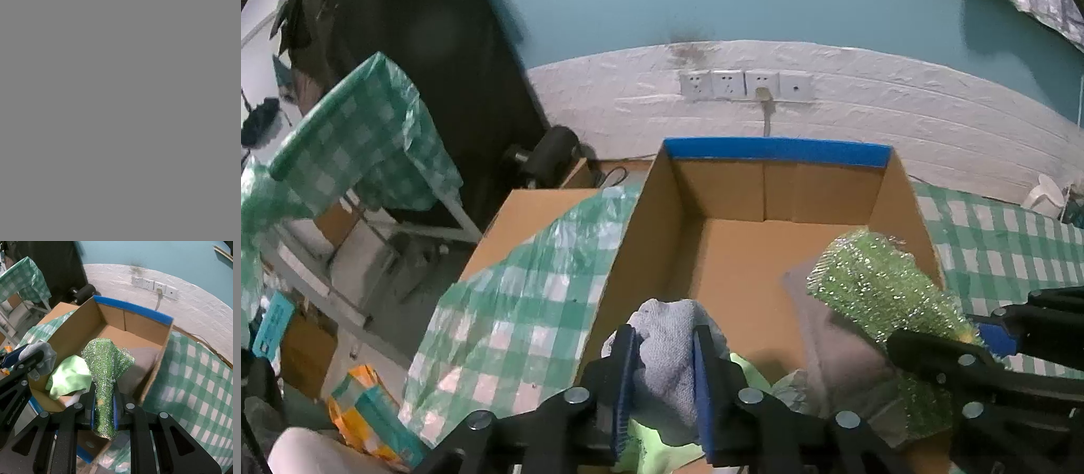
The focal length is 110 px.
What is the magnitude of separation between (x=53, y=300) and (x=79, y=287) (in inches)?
12.07

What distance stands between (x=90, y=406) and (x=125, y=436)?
191 mm

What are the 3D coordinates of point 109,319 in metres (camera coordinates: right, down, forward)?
(-0.021, -0.119, 0.334)

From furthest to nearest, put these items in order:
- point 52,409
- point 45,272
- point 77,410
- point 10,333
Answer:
point 10,333
point 45,272
point 52,409
point 77,410

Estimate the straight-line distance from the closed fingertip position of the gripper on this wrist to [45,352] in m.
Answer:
0.10

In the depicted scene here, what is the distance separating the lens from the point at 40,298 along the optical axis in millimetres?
528

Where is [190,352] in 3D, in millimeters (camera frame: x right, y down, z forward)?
(216, -15, 271)

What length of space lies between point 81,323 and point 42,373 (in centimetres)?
19.4

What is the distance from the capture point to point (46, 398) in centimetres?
22.6

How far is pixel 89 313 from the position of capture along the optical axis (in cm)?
30.1

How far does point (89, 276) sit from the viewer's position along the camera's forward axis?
820mm

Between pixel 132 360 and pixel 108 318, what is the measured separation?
23.4 cm

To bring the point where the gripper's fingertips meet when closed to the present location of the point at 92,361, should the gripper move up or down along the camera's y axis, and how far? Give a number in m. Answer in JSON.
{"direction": "up", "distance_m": 0.031}

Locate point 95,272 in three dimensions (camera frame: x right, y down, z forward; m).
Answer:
(-0.158, -0.751, 0.756)

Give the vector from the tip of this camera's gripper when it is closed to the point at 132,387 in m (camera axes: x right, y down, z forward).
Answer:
(0.039, 0.010, 0.040)

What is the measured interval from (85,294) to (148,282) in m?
0.55

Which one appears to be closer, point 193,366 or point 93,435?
point 93,435

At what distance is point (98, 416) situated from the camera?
80mm

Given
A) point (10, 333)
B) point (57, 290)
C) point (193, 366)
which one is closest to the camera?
point (193, 366)

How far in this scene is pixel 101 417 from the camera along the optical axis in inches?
3.14

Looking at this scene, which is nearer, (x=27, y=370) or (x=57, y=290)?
(x=27, y=370)

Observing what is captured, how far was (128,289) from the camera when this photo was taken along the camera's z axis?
76.1 centimetres

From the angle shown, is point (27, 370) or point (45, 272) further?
point (45, 272)

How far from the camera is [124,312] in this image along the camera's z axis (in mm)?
273

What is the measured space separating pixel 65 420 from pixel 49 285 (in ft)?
3.10

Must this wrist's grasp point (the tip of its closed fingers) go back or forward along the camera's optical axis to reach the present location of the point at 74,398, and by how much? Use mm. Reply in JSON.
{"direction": "forward", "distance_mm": 114}

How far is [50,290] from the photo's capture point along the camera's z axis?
0.64m
